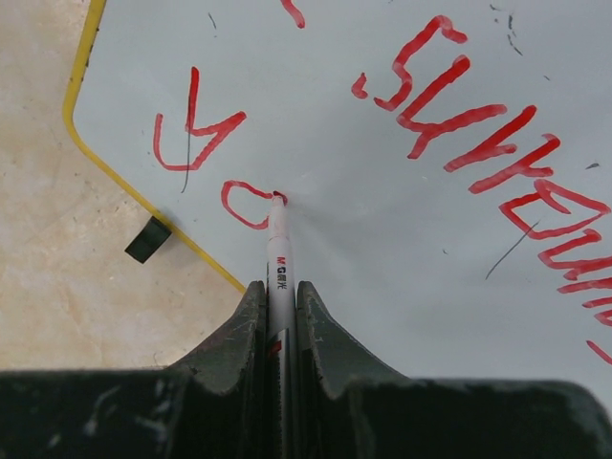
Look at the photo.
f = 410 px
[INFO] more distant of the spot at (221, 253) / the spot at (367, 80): spot at (221, 253)
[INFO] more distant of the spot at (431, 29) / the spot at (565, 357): spot at (565, 357)
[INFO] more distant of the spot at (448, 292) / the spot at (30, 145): spot at (30, 145)
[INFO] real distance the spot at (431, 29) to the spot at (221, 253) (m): 0.155
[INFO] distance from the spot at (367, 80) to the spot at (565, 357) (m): 0.144
